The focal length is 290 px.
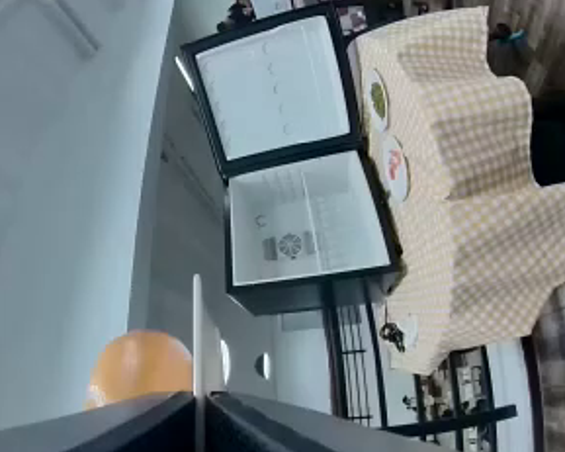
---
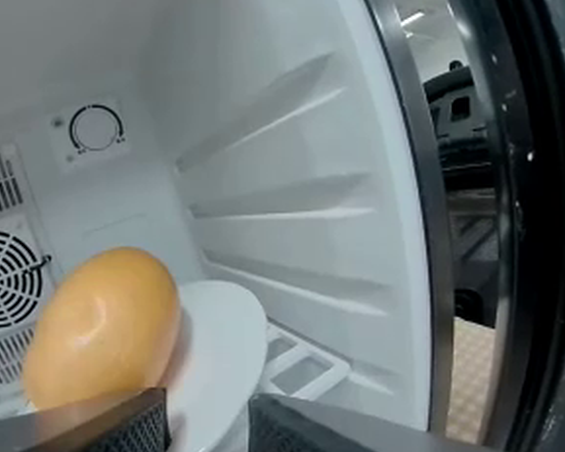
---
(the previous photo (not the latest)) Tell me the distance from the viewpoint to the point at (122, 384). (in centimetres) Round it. It's 10 cm away.
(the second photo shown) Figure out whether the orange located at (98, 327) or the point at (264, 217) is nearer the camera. The orange located at (98, 327) is nearer the lens.
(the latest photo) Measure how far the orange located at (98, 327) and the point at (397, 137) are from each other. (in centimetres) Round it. About 13 cm, straight-line.
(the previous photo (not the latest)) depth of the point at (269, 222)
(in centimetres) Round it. Roughly 106 cm from the viewpoint.
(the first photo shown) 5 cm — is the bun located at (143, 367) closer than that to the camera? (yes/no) no
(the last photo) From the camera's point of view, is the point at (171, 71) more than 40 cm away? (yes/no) no
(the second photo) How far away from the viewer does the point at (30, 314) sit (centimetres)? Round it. Close to 17 cm.
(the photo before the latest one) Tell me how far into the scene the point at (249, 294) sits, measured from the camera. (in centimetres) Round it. The depth is 76 cm.
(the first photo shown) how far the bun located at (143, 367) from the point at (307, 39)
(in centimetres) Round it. Close to 81 cm.
